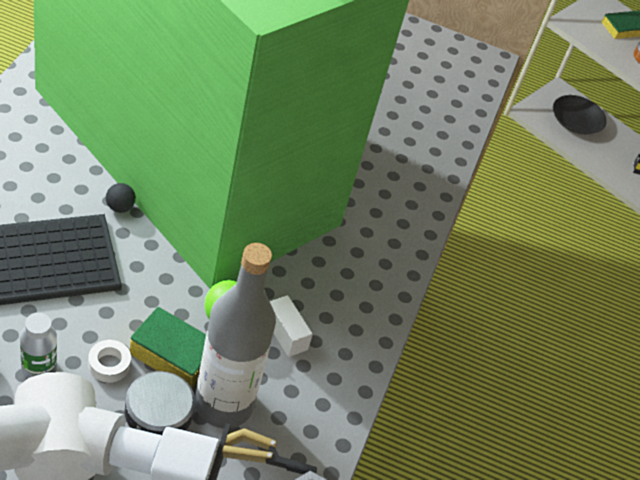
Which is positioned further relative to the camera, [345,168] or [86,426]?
[345,168]

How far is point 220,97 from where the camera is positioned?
1268 millimetres

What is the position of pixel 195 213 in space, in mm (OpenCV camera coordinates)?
(-165, -35, 1437)

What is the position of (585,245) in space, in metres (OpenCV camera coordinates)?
(0.666, 0.014, 2.714)

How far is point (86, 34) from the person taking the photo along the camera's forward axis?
4.826 ft

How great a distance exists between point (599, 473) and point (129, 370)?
1.27 m

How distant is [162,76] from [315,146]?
0.703 feet

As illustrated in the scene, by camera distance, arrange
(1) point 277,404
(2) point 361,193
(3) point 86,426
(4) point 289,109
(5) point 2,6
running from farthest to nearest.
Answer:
1. (5) point 2,6
2. (2) point 361,193
3. (1) point 277,404
4. (4) point 289,109
5. (3) point 86,426

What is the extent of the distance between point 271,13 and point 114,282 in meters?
0.47

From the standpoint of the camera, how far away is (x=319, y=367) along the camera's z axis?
1445 millimetres

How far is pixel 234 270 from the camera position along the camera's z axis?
4.892 feet

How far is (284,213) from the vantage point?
57.99 inches

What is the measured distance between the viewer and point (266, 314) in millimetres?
1219

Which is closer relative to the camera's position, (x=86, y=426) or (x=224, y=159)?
(x=86, y=426)

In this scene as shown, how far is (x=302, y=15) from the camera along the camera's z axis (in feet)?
3.92

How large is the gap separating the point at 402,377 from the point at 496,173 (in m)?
0.73

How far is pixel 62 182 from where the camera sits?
1.57 m
